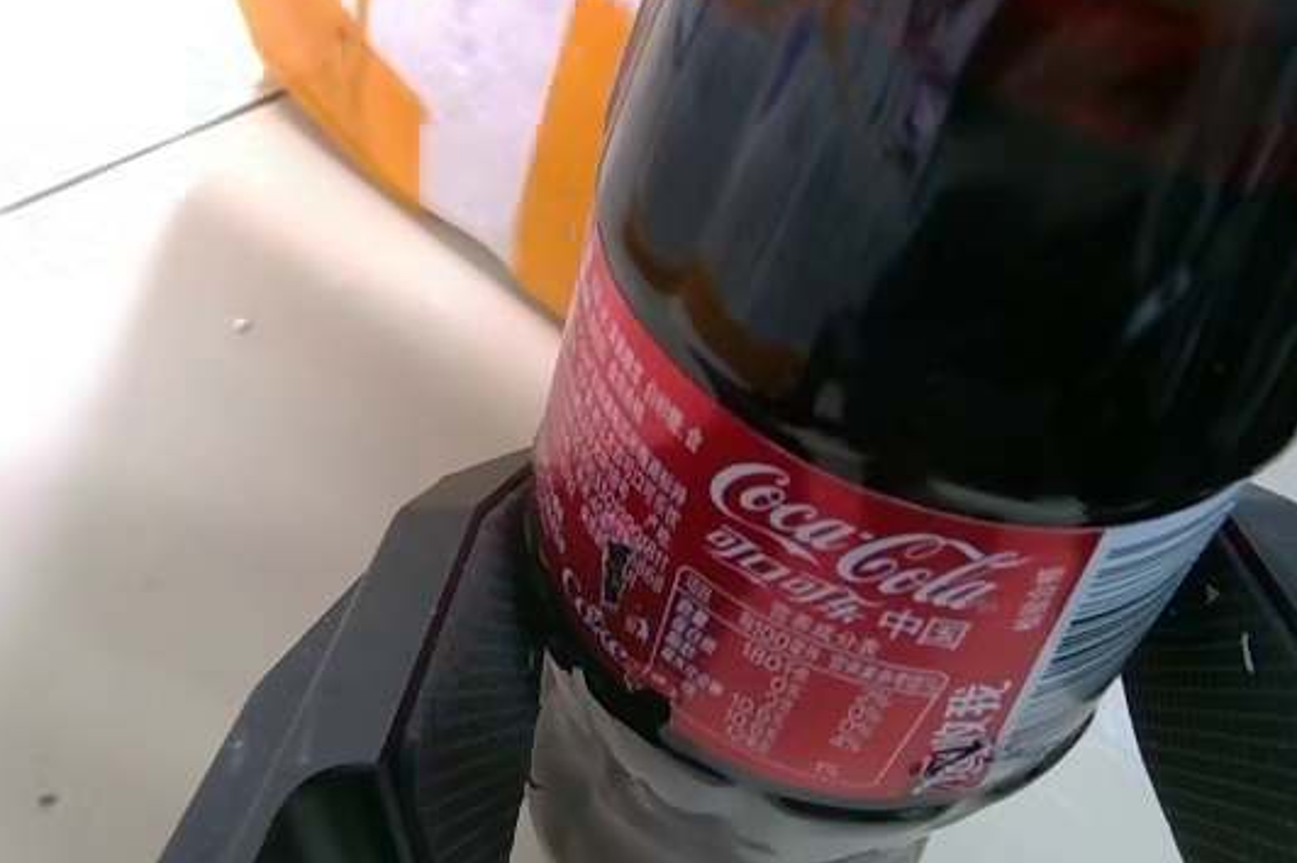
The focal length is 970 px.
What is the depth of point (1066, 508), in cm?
5.5
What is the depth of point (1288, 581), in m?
0.068
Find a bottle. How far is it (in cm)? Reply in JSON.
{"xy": [913, 464], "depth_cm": 5.4}
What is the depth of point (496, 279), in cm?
18.0
